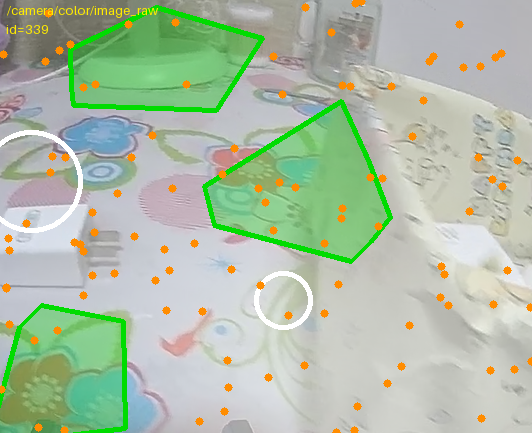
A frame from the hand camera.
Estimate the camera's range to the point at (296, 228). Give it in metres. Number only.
0.263

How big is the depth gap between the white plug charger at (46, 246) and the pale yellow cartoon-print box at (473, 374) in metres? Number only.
0.099

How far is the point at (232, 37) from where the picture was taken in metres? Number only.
0.543

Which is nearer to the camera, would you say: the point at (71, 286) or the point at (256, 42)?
point at (71, 286)

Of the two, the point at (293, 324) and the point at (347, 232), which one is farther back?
point at (293, 324)

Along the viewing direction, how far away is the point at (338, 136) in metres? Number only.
0.184

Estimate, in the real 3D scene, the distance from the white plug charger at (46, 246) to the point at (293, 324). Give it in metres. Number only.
0.118

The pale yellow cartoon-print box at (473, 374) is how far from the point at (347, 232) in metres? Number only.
0.065

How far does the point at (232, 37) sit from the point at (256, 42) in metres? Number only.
0.031

